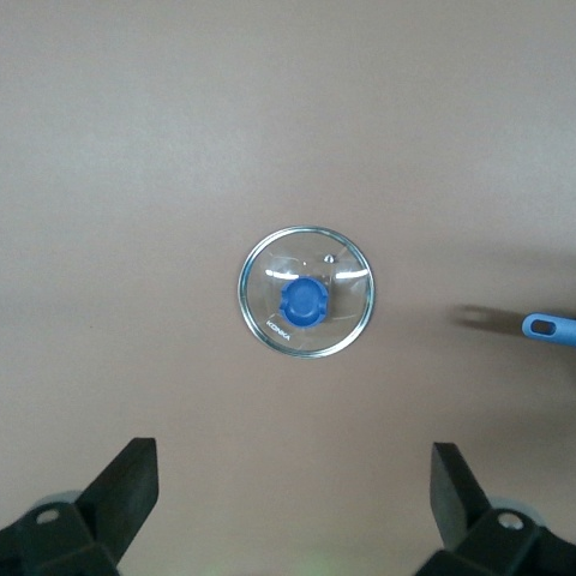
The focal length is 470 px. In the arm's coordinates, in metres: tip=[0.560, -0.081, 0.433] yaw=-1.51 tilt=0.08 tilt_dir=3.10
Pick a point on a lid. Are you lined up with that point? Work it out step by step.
Lid: pixel (306, 294)
Spot straight below the gripper: (318, 292)
Offset right in the picture: about -0.013 m
Offset up in the picture: about -0.003 m
Picture right, in the arm's axes = (cos(yaw), sin(yaw)) = (cos(-1.51), sin(-1.51)) = (0.061, -0.998)
Picture up, in the arm's axes = (-sin(yaw), cos(yaw)) = (0.998, 0.061)
Move = offset right * picture right + offset up * picture up = -0.013 * (0.061, -0.998) + (-0.003) * (0.998, 0.061) = (-0.004, 0.013) m
Goal = tip + move = (0.560, -0.081) + (-0.004, 0.013) = (0.556, -0.068) m
Distance to move = sqrt((-0.004)^2 + 0.013^2) = 0.014 m
Lined up (within 0.02 m)? 0.014 < 0.02, so yes
